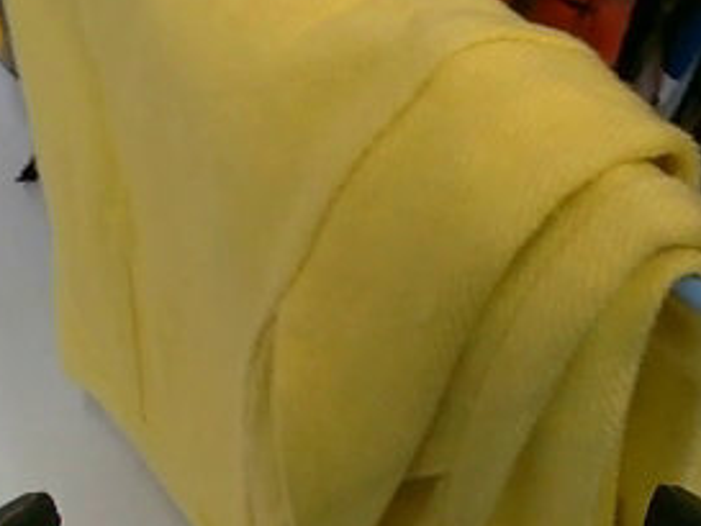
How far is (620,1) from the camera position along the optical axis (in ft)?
0.988

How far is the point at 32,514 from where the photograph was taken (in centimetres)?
14.0

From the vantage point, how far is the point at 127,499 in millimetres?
422

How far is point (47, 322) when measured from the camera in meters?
0.476

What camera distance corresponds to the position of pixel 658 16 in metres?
0.335

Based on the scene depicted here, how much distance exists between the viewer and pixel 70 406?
44.9 centimetres

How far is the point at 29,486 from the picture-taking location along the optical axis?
0.425 metres
